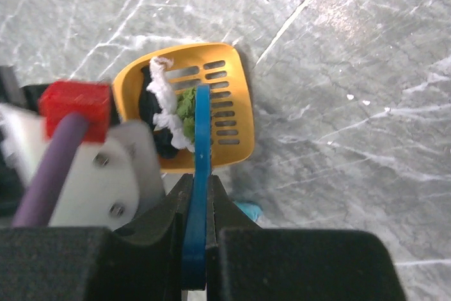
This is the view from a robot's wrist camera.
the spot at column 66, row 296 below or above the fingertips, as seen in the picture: below
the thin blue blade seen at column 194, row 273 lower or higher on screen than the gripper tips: lower
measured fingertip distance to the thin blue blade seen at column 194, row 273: 6.0 centimeters
